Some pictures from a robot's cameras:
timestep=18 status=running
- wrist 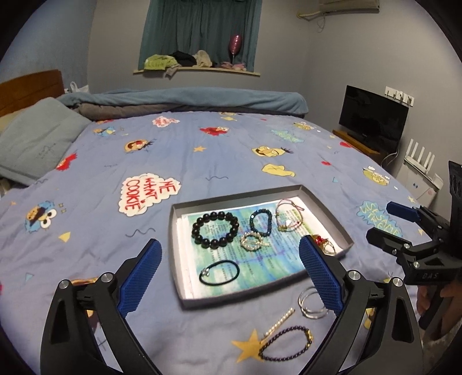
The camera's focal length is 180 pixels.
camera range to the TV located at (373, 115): 1088 mm
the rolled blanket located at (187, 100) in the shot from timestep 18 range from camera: 1012 mm
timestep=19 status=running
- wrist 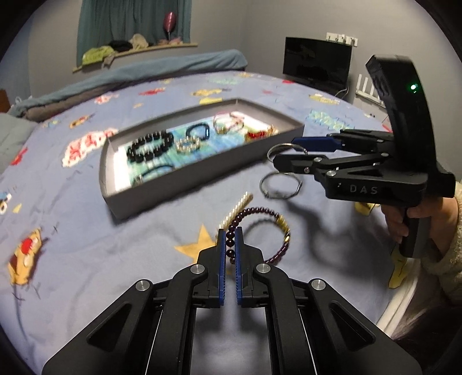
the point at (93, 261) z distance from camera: 122 mm
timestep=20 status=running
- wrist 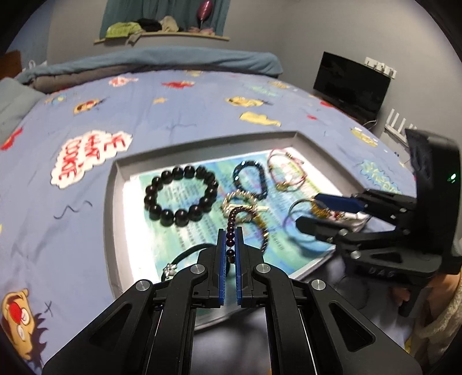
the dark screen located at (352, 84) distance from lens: 1044 mm
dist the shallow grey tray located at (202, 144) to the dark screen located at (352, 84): 1593 mm
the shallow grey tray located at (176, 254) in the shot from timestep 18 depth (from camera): 261 mm
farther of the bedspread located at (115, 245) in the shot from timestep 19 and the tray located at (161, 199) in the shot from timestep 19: the tray
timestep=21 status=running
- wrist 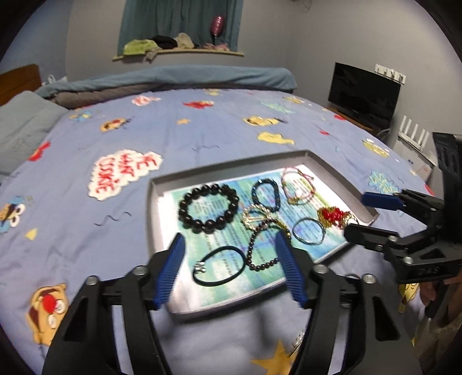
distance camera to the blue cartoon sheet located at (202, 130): 449 mm
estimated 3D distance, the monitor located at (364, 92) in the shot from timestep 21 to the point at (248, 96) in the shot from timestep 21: 1129 mm
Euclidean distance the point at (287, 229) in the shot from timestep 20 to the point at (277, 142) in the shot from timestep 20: 159 mm
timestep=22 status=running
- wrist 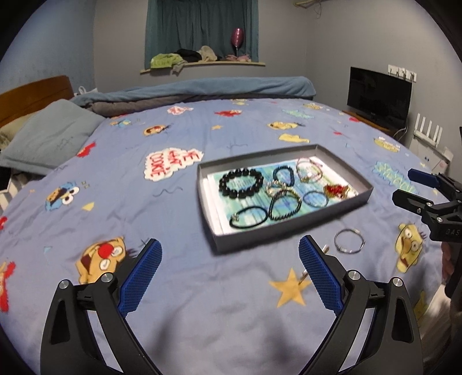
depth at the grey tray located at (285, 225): 219 mm
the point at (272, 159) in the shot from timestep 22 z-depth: 385 mm
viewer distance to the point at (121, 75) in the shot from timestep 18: 1518 mm
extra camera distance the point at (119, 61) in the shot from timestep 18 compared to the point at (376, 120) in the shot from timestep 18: 327 mm
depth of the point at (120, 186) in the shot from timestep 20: 182 mm
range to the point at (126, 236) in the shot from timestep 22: 237 mm
